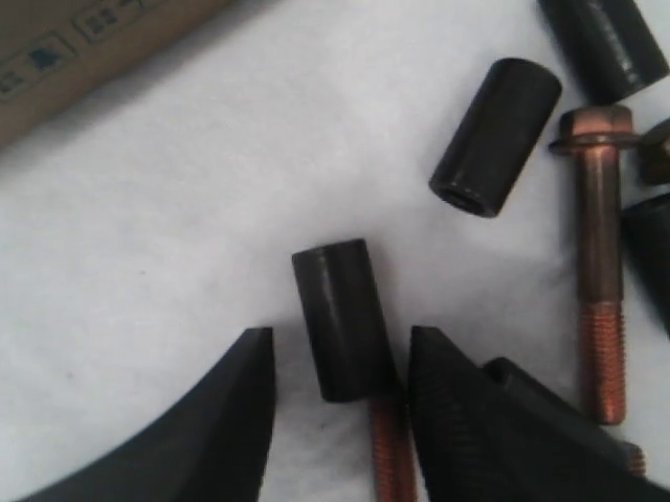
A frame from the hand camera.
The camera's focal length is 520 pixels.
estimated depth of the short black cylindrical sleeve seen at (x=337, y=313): 0.106m
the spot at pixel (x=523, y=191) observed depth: 0.123m
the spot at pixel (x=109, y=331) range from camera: 0.116m
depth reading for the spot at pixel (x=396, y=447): 0.113m
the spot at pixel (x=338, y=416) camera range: 0.118m
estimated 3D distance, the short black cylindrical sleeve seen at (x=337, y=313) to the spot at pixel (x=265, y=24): 0.069m
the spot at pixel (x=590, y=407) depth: 0.116m
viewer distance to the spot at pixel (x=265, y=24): 0.121m
